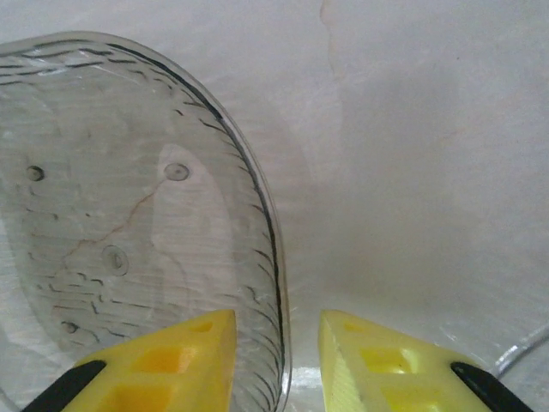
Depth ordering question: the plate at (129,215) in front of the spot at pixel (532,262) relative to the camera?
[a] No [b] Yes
a
